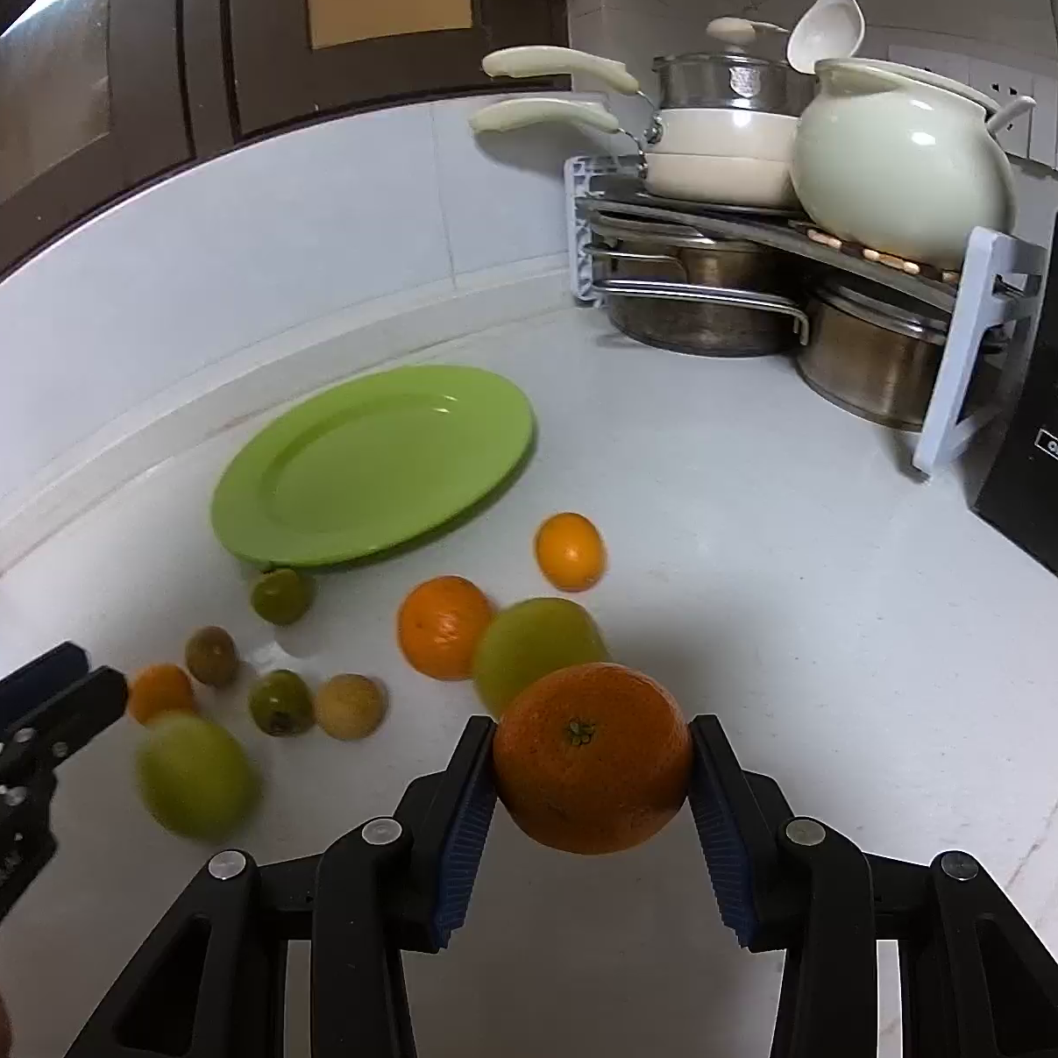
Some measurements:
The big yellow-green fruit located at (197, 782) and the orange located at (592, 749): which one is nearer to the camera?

the orange

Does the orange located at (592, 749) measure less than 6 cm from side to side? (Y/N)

Y

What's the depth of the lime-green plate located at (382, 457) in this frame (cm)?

33.3 cm

